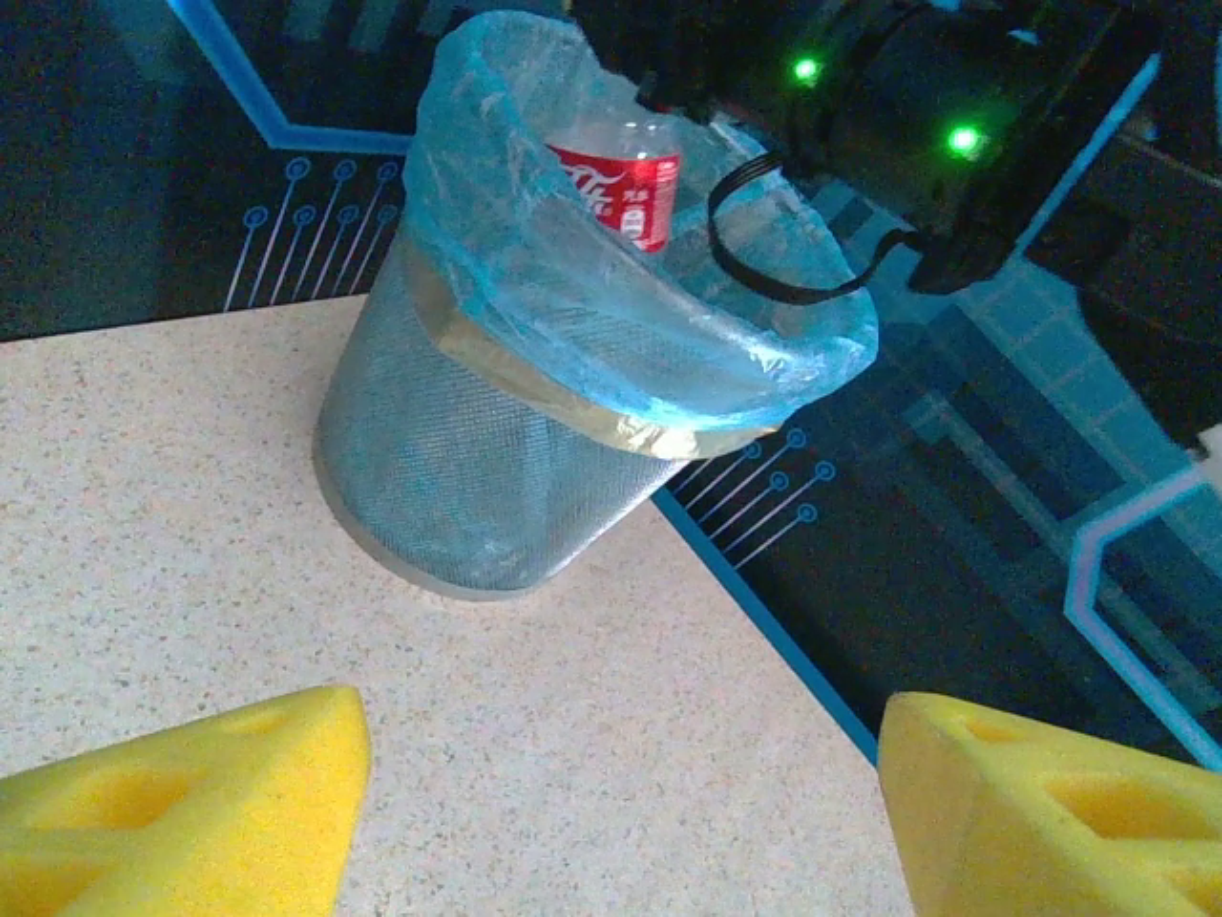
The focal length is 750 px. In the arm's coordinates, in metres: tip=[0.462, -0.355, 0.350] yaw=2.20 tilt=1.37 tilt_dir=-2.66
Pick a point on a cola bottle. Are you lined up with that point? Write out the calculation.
Cola bottle: at (638, 148)
Going straight down, the gripper lands: below the image
Offset right in the image ≈ 0.051 m
Offset up in the image ≈ 0.433 m
Image right, in the arm's axes = (cos(yaw), sin(yaw)) = (cos(2.20), sin(2.20)) = (-0.589, 0.808)
Image up, in the arm's axes = (-sin(yaw), cos(yaw)) = (-0.808, -0.589)
Move = offset right × image right + offset up × image up = 0.051 × (-0.589, 0.808) + 0.433 × (-0.808, -0.589) = (-0.380, -0.214) m
Goal = tip + move = (0.462, -0.355) + (-0.380, -0.214) = (0.082, -0.569) m
Length of the move = √((-0.380)² + (-0.214)²) = 0.436 m
Lined up (within 0.02 m)? 0.436 ≥ 0.02, so no
